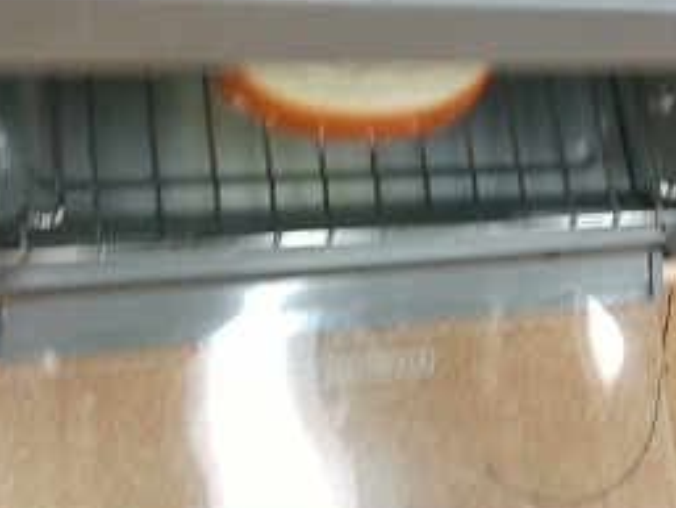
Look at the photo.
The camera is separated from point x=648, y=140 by 0.35 m.
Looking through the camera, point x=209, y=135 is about 0.32 m away.
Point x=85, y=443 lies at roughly 0.36 m from the camera.
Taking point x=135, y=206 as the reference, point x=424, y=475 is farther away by 0.08 m.
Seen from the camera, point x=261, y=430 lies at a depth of 0.37 m.
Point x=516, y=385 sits 0.41 m from the camera.
